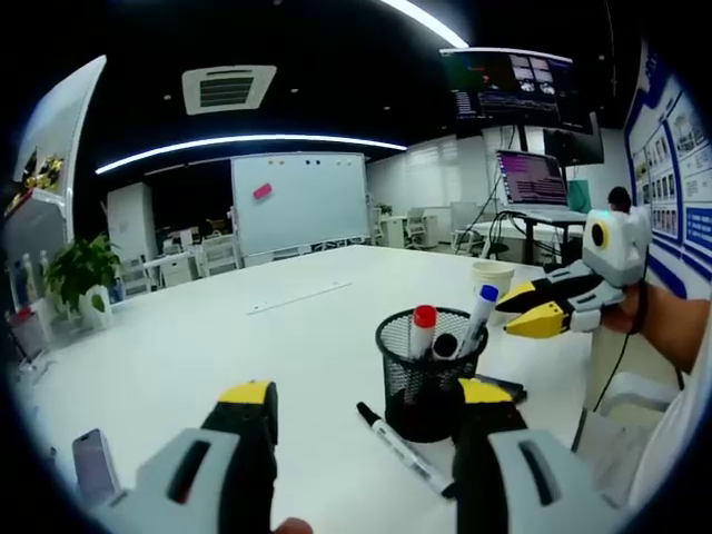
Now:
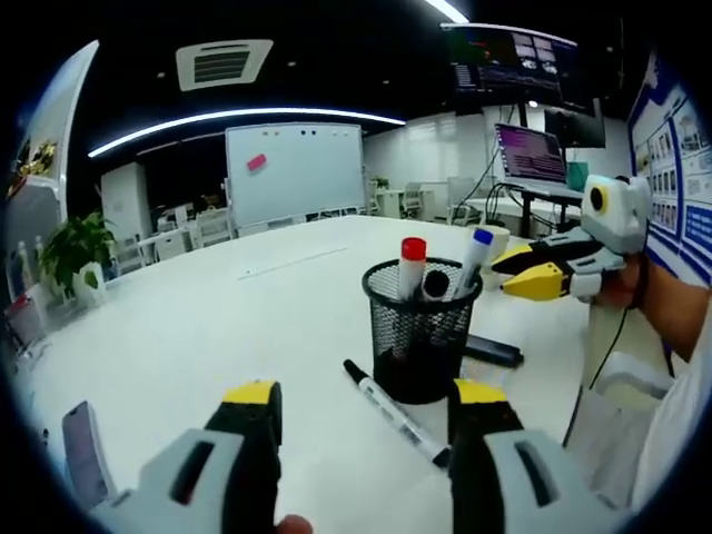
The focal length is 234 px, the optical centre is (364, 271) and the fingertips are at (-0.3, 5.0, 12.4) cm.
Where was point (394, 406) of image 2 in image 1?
[405, 446]
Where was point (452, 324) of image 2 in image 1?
[460, 371]
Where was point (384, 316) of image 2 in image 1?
[396, 370]
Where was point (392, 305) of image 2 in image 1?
[403, 363]
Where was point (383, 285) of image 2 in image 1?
[395, 342]
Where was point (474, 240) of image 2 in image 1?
[481, 297]
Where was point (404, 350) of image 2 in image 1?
[415, 397]
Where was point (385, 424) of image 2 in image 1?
[397, 462]
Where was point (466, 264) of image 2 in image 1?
[473, 317]
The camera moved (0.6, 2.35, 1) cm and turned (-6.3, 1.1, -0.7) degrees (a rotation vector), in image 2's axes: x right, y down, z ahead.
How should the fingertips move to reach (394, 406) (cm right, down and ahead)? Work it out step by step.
Same point in image 1: (405, 446)
Lens distortion: too large to triangulate
Depth by eye ≈ 15.7 cm
Right of the camera ≈ 2.3 cm
Down from the camera ≈ 10.4 cm
Offset = (right, down, depth) − fingertips = (2.3, 10.4, 15.7) − (-0.3, 5.0, 12.4) = (2.6, 5.4, 3.3) cm
Between the fingers? no
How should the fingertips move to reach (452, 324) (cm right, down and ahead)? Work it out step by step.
Same point in image 1: (460, 371)
Lens distortion: too large to triangulate
Depth by eye ≈ 13.9 cm
Right of the camera ≈ 5.6 cm
Down from the camera ≈ 3.4 cm
Offset = (right, down, depth) − fingertips = (5.6, 3.4, 13.9) − (-0.3, 5.0, 12.4) = (5.9, -1.6, 1.5) cm
Between the fingers? no
